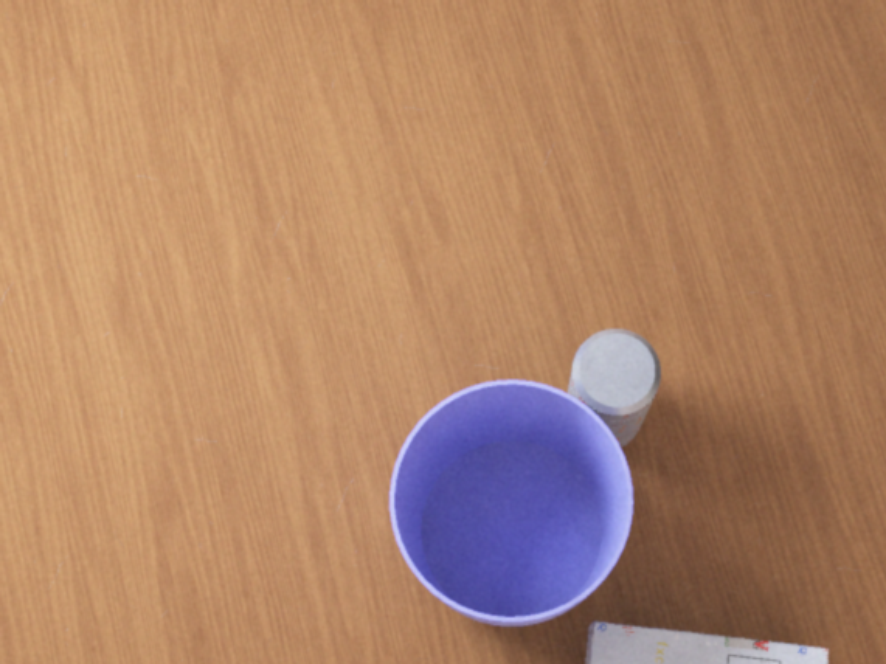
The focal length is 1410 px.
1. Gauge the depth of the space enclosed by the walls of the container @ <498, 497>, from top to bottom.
15 centimetres.
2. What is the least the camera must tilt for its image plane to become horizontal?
15°.
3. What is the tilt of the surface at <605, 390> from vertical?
90°.
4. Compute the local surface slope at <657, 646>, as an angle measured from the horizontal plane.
0°.
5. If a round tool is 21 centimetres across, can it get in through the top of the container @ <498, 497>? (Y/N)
N.
